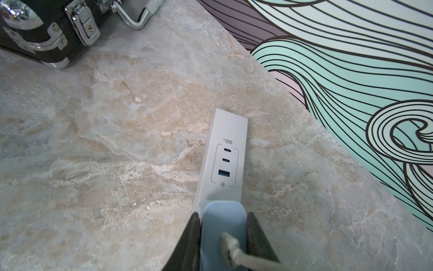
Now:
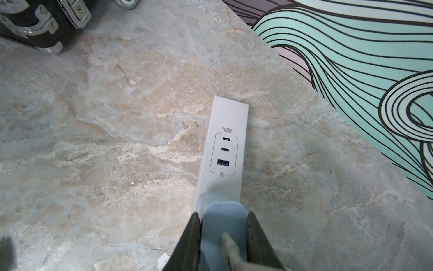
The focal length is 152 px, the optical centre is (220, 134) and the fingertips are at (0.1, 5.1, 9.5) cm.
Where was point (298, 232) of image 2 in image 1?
[301, 253]
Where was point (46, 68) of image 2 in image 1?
[48, 82]
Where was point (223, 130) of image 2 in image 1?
[224, 142]
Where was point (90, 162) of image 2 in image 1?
[90, 182]
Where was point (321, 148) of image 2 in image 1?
[317, 167]
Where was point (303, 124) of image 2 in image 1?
[300, 144]
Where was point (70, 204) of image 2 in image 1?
[65, 229]
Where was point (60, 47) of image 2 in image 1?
[66, 63]
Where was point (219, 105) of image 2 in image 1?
[220, 117]
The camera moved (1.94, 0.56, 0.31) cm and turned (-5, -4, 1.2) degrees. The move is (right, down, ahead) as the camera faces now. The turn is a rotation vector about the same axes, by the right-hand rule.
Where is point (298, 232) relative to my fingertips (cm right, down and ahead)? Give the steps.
In image 1: (301, 253)
Lens distortion: small
Corrected for the turn = (301, 253) rotated by (5, 4, -1.2) degrees = (312, 235)
Parallax in x = 312 - 298 = 14 px
Pixels from centre = 312 - 220 = 92 px
Depth = (focal length × move right - pixels from centre × move ahead) / parallax = (152 × 1.94 - 92 × 0.31) / 14 = (294.88 - 28.52) / 14 = 266.36 / 14 = 19.0 cm
Right of the camera ≈ 9.8 cm
Down from the camera ≈ 11.4 cm
Offset = (right, down, depth) - fingertips = (9.8, 11.4, 19.0) - (0.1, 5.1, 9.5) = (9.7, 6.3, 9.5) cm
Would the fingertips close on that exact spot? no
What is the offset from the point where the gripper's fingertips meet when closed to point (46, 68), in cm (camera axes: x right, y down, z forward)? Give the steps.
In image 1: (48, 82)
Lens distortion: small
Corrected for the turn = (48, 82) rotated by (5, 4, -1.2) degrees = (65, 75)
Parallax in x = 65 - 46 = 19 px
Pixels from centre = 65 - 220 = -155 px
Depth = (focal length × move right - pixels from centre × move ahead) / parallax = (152 × 1.94 - (-155) × 0.31) / 19 = (294.88 - (-48.05)) / 19 = 342.93 / 19 = 18.0 cm
Right of the camera ≈ -20.7 cm
Down from the camera ≈ -7.3 cm
Offset = (right, down, depth) - fingertips = (-20.7, -7.3, 18.0) - (0.1, 5.1, 9.5) = (-20.8, -12.4, 8.5) cm
Would the fingertips close on that exact spot? no
